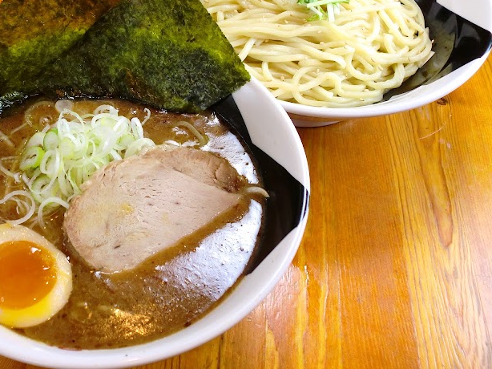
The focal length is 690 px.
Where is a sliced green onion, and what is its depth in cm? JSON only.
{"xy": [78, 152], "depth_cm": 35.7}
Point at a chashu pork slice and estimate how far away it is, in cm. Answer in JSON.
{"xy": [148, 204], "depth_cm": 35.1}
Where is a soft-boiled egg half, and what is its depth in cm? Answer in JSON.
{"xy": [18, 276], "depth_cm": 31.5}
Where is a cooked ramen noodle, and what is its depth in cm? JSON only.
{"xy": [308, 42], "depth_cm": 44.2}
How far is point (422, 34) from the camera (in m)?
0.47
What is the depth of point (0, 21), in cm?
35.9
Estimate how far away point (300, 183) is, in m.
0.33
